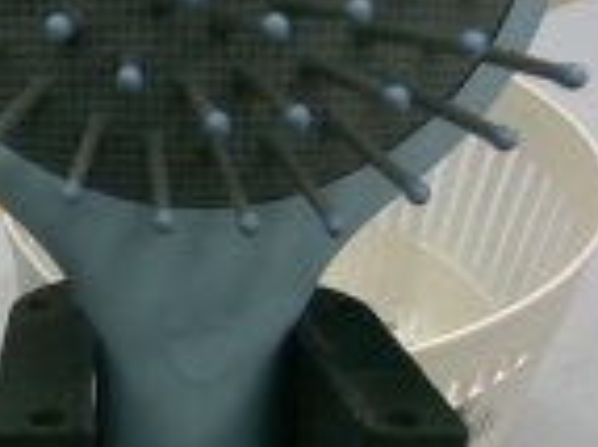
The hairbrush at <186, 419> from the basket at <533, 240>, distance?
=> approximately 0.224 m
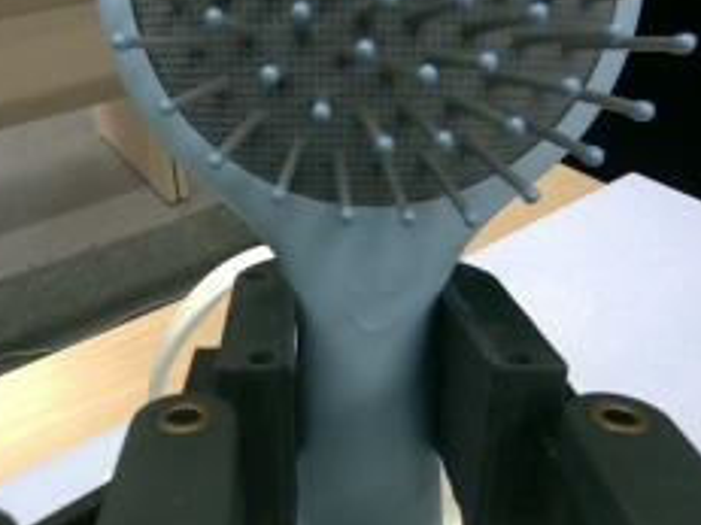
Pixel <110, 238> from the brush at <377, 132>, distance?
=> approximately 1.730 m
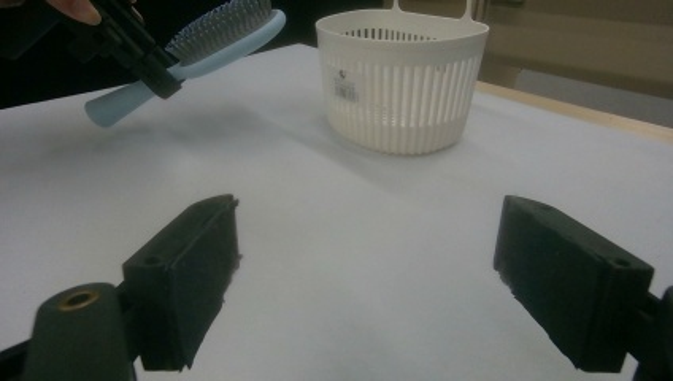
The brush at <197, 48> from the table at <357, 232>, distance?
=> approximately 0.241 m
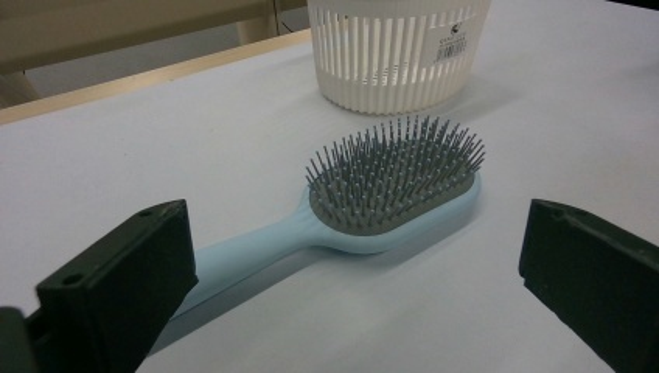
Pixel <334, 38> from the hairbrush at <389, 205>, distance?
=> approximately 0.149 m
